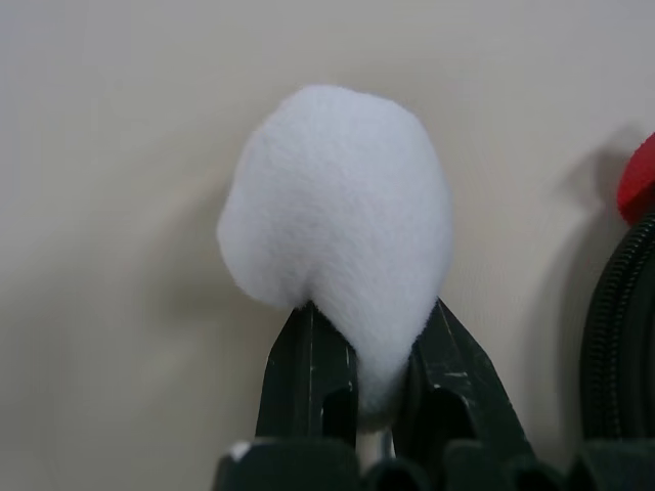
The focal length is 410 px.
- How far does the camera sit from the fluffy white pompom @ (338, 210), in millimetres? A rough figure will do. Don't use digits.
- Sixty-three millimetres.
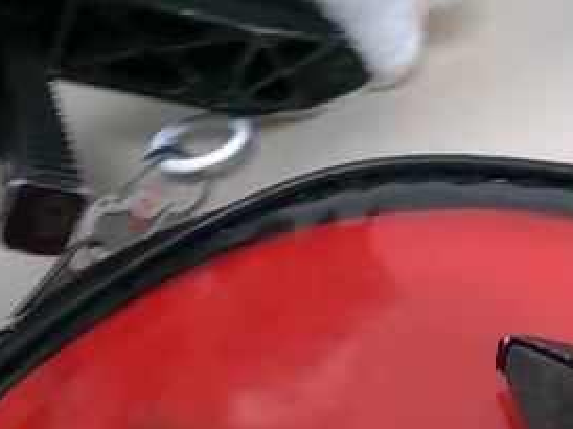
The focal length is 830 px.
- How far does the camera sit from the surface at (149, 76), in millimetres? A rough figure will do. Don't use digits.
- One hundred fifty-eight millimetres.
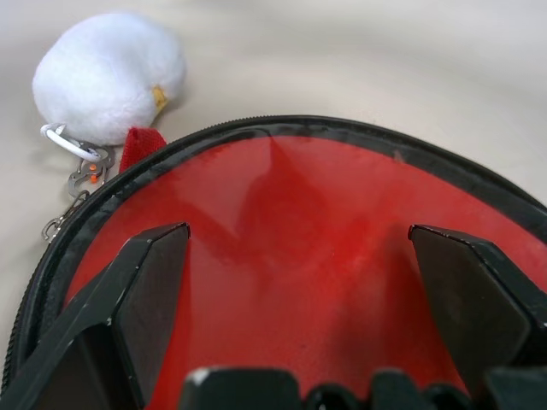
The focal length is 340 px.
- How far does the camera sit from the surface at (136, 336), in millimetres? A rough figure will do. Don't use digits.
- Sixty-five millimetres.
